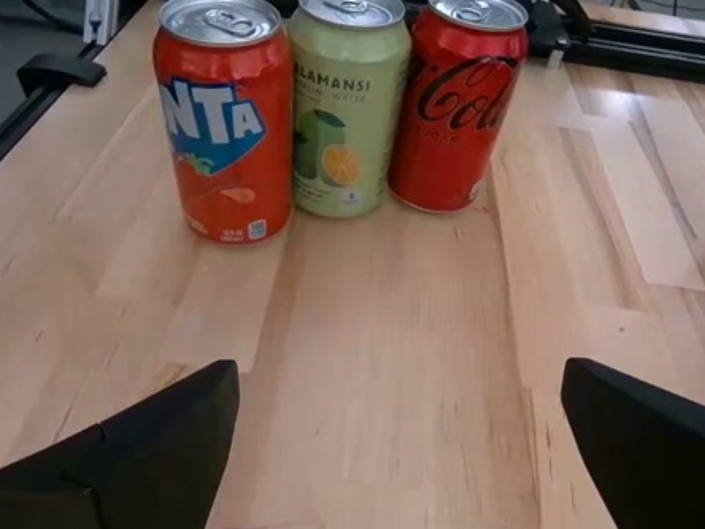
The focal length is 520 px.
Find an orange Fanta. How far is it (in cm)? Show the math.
Position in the image: (224, 119)
Edge pixels: (164, 121), (291, 121)
Size in pixels = 291 − 164 = 127 px
True size ≈ 6.2 cm
Depth = focal length × true size ÷ size in pixels = 520 × 6.2 ÷ 127 = 25.4 cm
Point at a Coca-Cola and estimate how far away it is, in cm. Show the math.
Position in the image: (458, 104)
Edge pixels: (405, 95), (505, 111)
Size in pixels = √((505 − 405)² + (111 − 95)²) = 101 px
True size ≈ 5.9 cm
Depth = focal length × true size ÷ size in pixels = 520 × 5.9 ÷ 101 = 30.4 cm
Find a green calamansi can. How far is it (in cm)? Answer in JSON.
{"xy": [350, 105], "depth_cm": 27.0}
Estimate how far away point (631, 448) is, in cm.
8.3
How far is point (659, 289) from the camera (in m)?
0.328
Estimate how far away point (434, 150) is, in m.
0.309
